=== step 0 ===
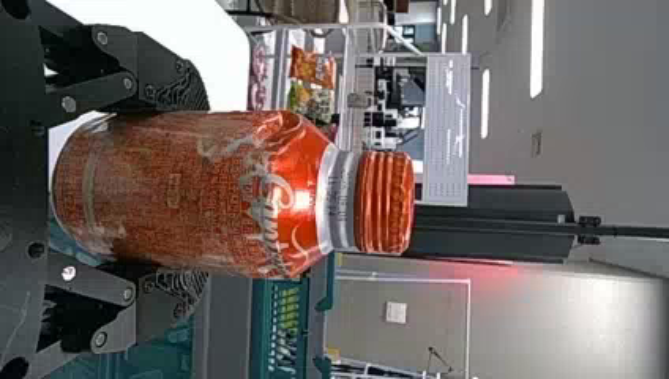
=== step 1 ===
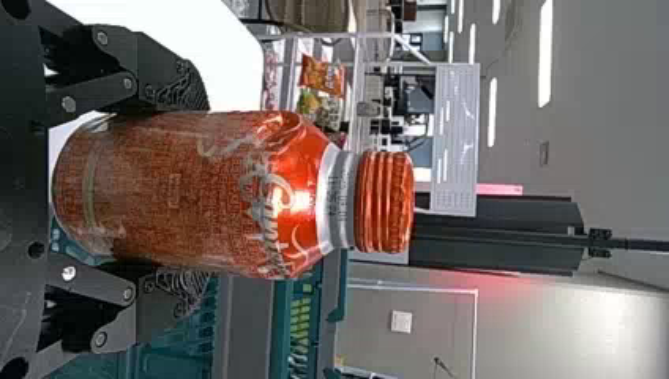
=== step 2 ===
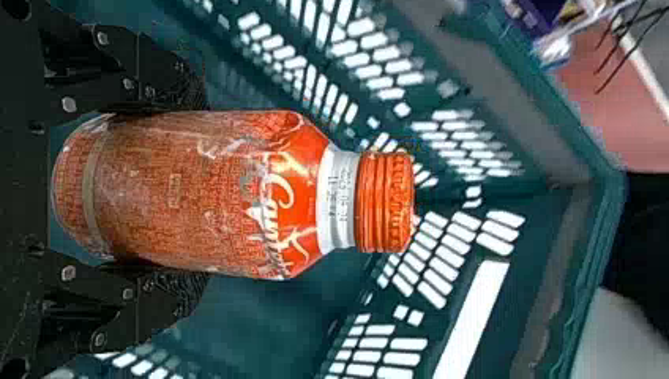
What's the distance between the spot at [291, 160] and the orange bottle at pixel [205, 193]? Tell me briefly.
I'd say 0.04 m.
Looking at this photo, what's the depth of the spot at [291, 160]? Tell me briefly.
Around 0.13 m.
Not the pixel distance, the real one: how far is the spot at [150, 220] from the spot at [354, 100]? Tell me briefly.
Close to 0.23 m.
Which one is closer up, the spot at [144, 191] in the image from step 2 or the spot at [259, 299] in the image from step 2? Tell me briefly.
the spot at [144, 191] in the image from step 2
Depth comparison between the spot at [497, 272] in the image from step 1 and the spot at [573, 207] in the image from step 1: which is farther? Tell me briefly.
The spot at [497, 272] in the image from step 1 is further away.
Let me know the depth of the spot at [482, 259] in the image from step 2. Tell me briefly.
It's about 0.29 m away.
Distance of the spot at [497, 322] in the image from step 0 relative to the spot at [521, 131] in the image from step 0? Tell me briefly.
Estimated: 3.10 m.
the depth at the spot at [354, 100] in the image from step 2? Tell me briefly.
About 0.32 m from the camera.
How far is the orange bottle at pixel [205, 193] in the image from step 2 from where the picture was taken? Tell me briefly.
About 0.13 m from the camera.
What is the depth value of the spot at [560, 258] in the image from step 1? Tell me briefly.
Close to 1.43 m.
